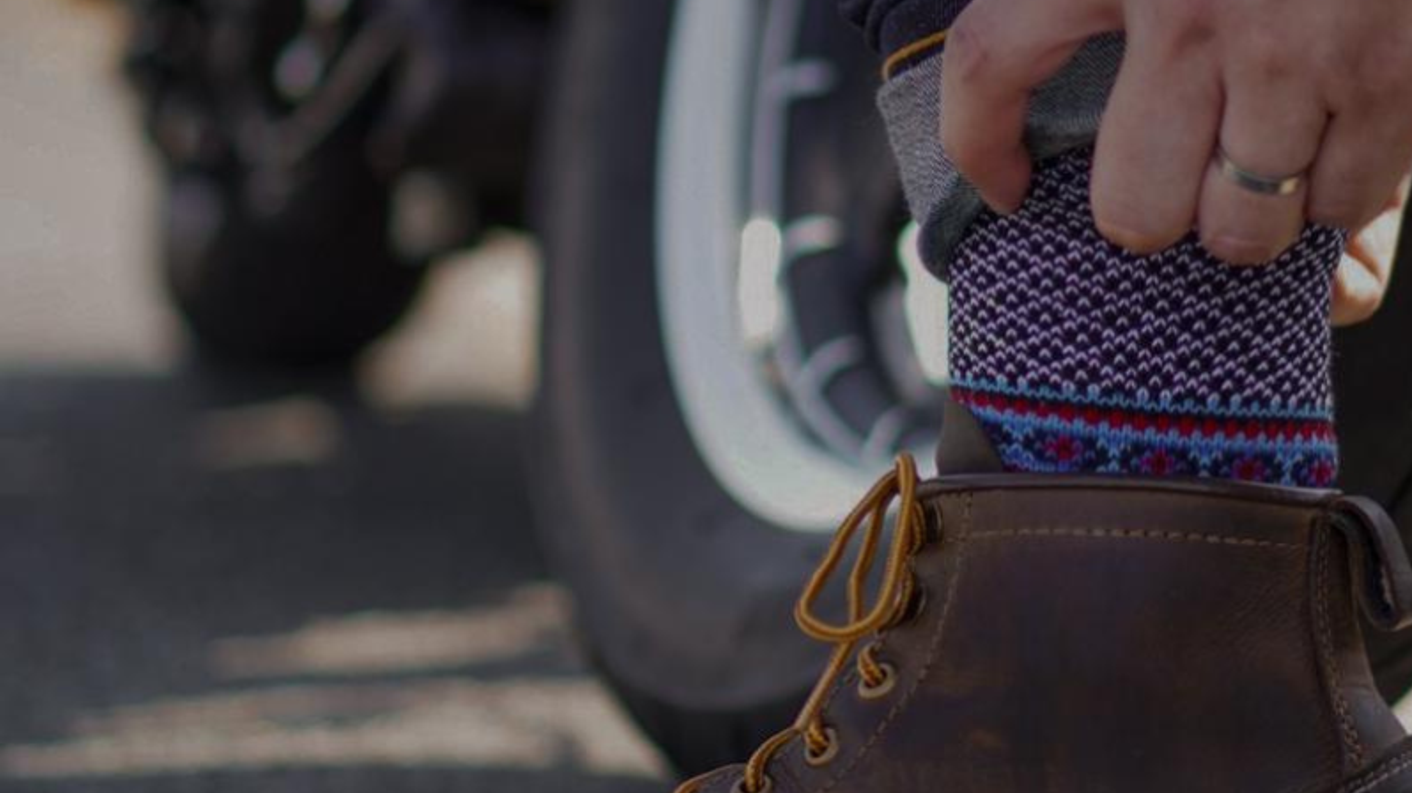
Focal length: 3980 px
(1) Work out how far the rolled denim cuff at (1042,135) is from the camera's viewpoint.
(a) 90.3 centimetres (b) 26.7 centimetres (c) 49.1 centimetres
Solution: a
